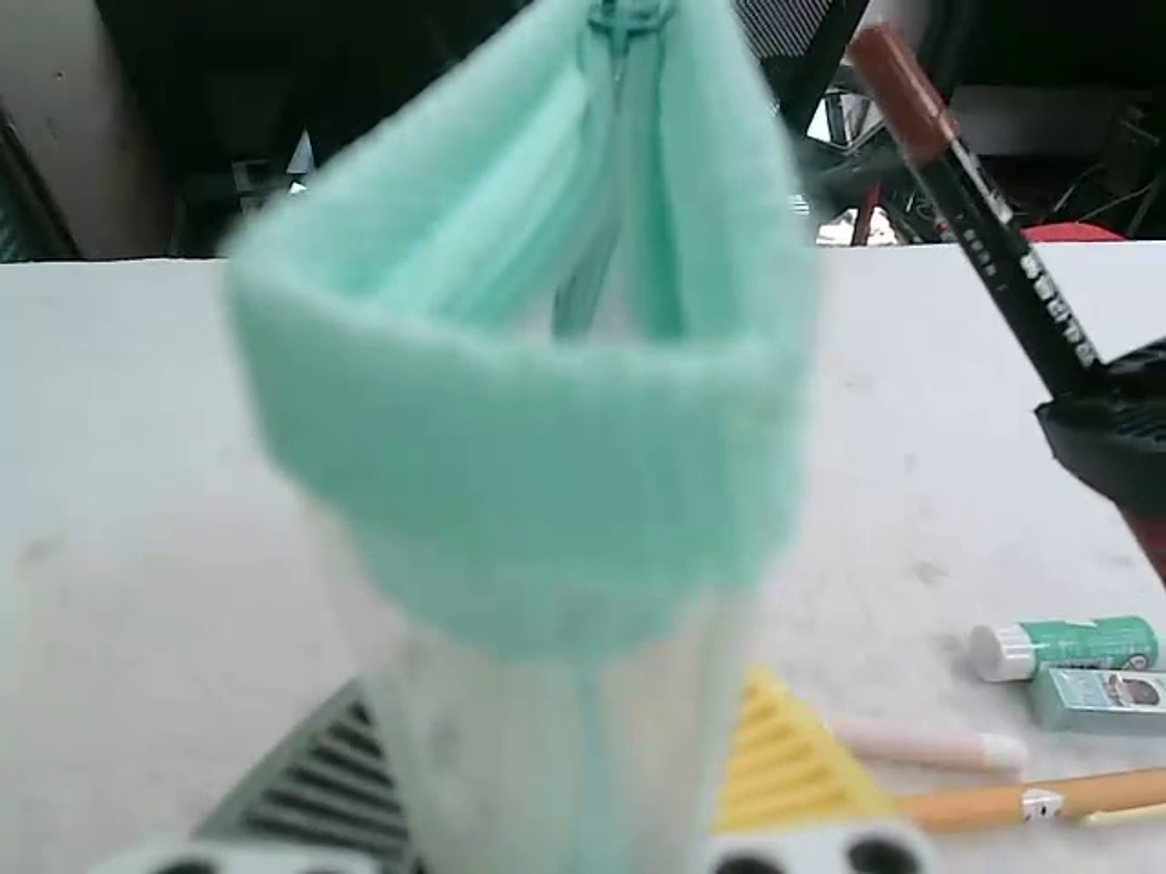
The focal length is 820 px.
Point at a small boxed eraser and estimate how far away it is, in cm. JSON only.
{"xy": [1099, 701], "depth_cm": 27.2}
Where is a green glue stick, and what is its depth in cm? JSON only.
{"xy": [1006, 654], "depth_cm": 28.2}
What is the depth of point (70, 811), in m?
0.24
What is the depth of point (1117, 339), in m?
0.48
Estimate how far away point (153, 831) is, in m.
0.24
